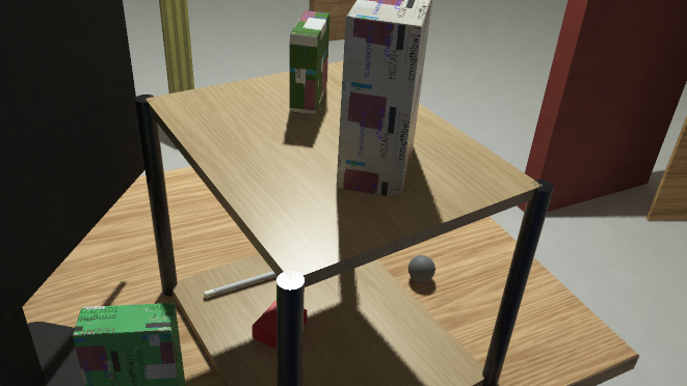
Input: How much is the distance from the pen @ [239, 284] to the ball @ [421, 269] in mm? Number only.
Output: 257
Input: How much is the distance from point [254, 192] to the box @ [381, 87] in mm? Number only.
Output: 154
Input: How much is the distance from point [244, 313] to point [404, 122] in mm? Number only.
Output: 417
